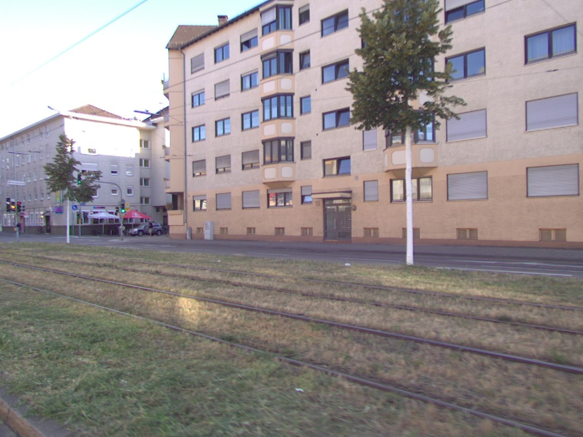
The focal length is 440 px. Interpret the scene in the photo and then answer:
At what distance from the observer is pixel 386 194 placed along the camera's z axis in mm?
23444

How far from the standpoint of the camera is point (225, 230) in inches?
1324

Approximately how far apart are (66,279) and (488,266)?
1387 centimetres

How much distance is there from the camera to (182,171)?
37.7 metres

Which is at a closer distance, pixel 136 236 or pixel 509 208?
pixel 509 208

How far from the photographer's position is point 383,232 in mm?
23516

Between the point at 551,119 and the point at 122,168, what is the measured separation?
183 ft

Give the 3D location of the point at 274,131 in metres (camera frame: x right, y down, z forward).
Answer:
(-1.05, -5.42, 28.44)

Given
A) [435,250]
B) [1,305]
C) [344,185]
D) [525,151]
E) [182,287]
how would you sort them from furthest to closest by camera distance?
[344,185]
[435,250]
[525,151]
[182,287]
[1,305]

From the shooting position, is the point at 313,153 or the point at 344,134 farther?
the point at 313,153

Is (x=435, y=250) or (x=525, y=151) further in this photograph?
(x=435, y=250)

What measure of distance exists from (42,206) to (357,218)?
52802 millimetres

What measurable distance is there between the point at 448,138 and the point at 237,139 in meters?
16.3

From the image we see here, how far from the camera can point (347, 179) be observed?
25348 mm

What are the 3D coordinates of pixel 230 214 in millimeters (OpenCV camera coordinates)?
(-4511, -329, 33048)

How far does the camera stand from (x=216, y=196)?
1351 inches

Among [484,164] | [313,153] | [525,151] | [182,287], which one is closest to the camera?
[182,287]

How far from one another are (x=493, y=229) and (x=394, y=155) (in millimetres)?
5913

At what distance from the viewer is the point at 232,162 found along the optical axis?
32890mm

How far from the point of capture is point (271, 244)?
29840 mm

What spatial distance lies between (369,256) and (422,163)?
16.8ft

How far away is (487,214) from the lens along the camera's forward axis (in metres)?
19.6

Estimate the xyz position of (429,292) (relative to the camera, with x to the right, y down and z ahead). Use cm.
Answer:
(283, 147, 896)
